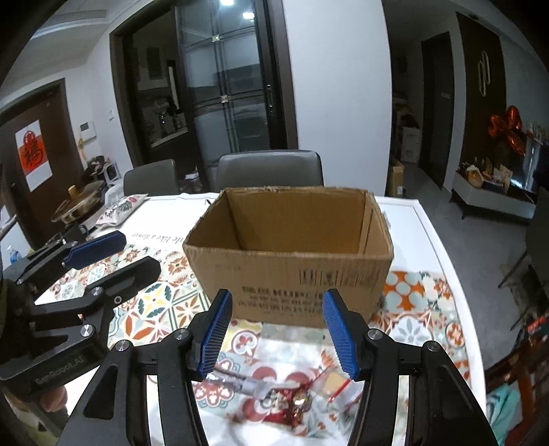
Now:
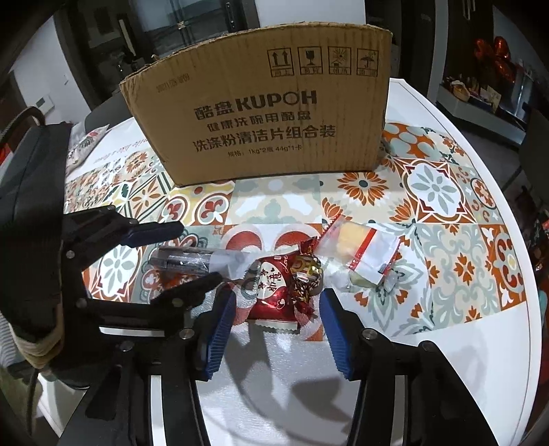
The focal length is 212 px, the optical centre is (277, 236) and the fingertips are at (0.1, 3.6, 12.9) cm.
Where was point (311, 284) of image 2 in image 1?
[303, 408]
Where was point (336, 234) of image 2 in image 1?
[325, 378]
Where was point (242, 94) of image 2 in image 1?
[278, 288]
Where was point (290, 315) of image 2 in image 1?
[289, 423]
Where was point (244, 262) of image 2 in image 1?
[264, 389]
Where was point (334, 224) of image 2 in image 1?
[326, 371]
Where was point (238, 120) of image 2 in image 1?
[272, 299]
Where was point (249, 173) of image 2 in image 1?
[274, 321]
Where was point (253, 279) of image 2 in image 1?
[268, 397]
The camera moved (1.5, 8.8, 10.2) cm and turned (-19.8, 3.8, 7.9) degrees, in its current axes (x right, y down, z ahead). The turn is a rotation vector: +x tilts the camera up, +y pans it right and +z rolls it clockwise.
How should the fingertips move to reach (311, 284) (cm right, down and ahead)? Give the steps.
Match in image 1: (303, 408)
Lens distortion: too large to triangulate
Depth by eye ≈ 14.2 cm
Right of the camera = (x − centre x) × depth ÷ focal length = (311 − 277) × 14.2 ÷ 212 = 2.3 cm
Down from the camera = (y − centre y) × depth ÷ focal length = (284 − 236) × 14.2 ÷ 212 = 3.2 cm
From the fingertips = (right, down, depth) − fingertips = (2.3, 3.2, 14.2) − (0.1, 3.6, 12.9) = (2.2, -0.4, 1.3) cm
If I closed now, would that point be between the fingertips? maybe
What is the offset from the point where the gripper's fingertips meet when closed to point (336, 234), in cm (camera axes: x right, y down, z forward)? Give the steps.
Match in image 1: (325, 378)
Lens distortion: too large to triangulate
Depth by eye ≈ 16.7 cm
Right of the camera = (x − centre x) × depth ÷ focal length = (336 − 277) × 16.7 ÷ 212 = 4.6 cm
Down from the camera = (y − centre y) × depth ÷ focal length = (234 − 236) × 16.7 ÷ 212 = -0.2 cm
From the fingertips = (right, down, depth) − fingertips = (4.6, -0.2, 16.7) − (0.1, 3.6, 12.9) = (4.5, -3.8, 3.8) cm
If I closed now, would that point be between the fingertips? no
